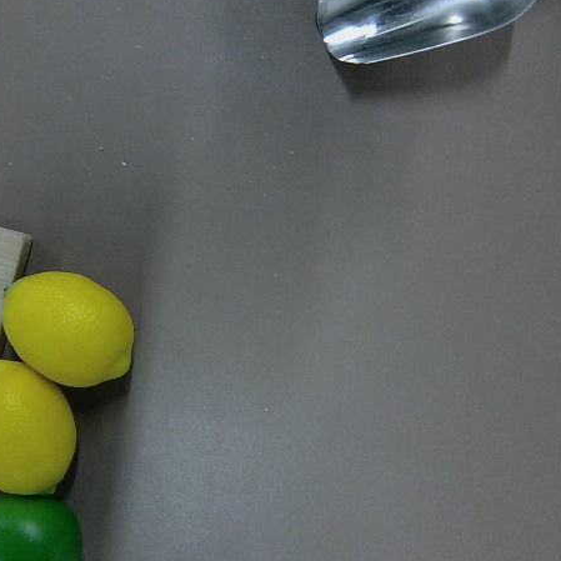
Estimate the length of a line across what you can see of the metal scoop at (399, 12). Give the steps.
Physical size ≈ 13.1 cm
Edge pixels: (317, 12), (522, 12)
Size in pixels = 522 - 317 = 205 px
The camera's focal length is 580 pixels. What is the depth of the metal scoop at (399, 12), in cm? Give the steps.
Distance = focal length * physical size / size in pixels = 580 * 13.1 / 205 = 37.1 cm
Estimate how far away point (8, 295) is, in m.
0.368
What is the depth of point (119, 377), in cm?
40.9
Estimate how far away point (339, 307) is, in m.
0.410
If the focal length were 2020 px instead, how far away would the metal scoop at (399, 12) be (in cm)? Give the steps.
Distance = focal length * physical size / size in pixels = 2020 * 13.1 / 205 = 129.1 cm
